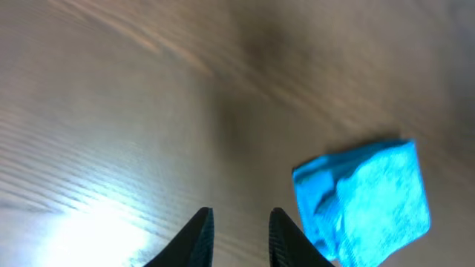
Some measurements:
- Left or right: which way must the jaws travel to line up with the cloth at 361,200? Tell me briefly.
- Right, judging by the image.
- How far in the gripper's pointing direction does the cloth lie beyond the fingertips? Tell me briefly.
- Close to 133 millimetres.
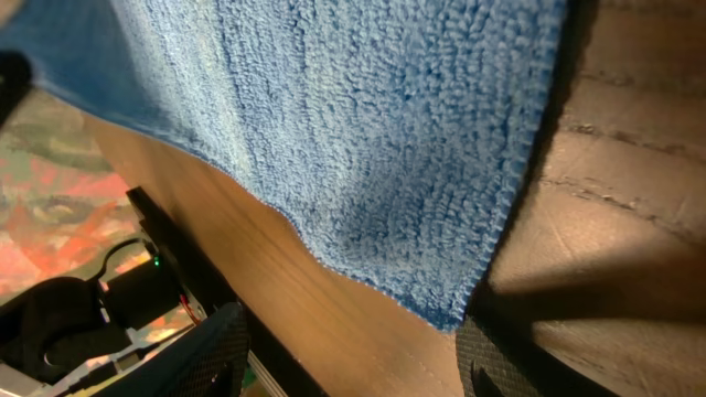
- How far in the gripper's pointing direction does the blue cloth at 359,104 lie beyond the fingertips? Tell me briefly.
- Close to 14 millimetres.
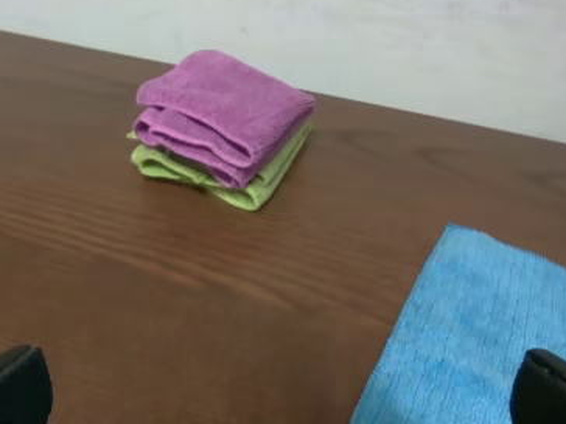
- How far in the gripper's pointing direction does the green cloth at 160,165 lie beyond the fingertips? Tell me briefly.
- Close to 312 millimetres.
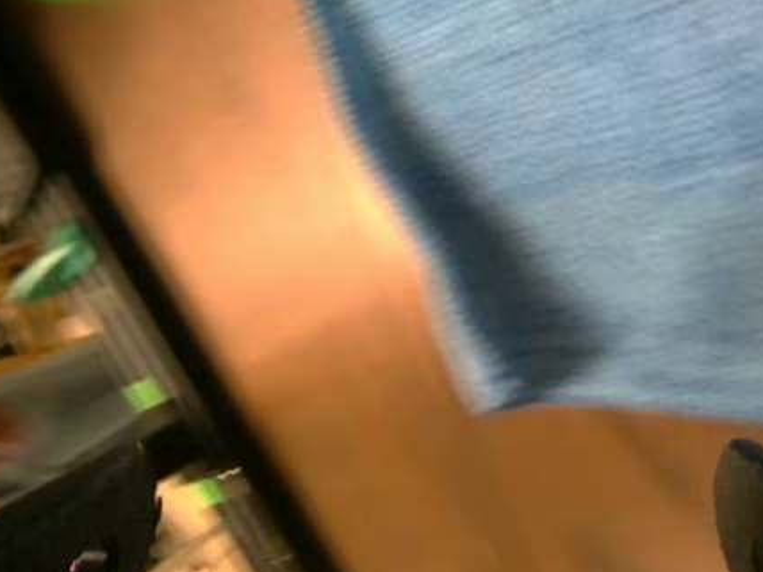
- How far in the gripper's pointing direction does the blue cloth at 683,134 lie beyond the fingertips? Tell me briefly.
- Close to 59 millimetres.
